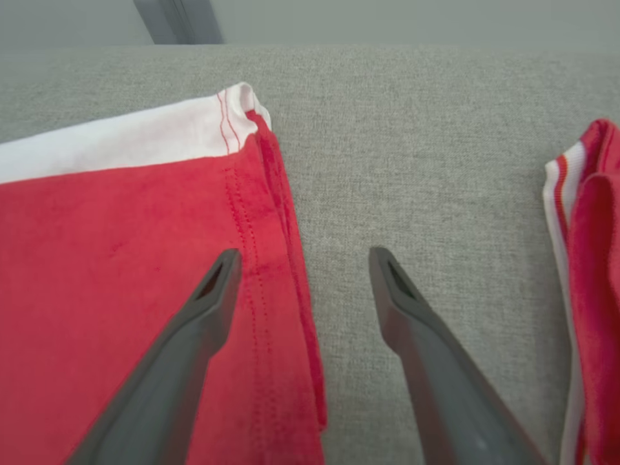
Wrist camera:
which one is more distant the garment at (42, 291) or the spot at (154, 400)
garment at (42, 291)

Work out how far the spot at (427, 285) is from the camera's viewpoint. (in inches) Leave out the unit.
5.2

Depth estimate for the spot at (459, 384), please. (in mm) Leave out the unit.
63

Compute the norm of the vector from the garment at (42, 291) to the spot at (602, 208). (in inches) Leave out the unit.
8.7

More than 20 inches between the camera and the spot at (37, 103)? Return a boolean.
False

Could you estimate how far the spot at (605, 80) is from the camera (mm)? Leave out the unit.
184

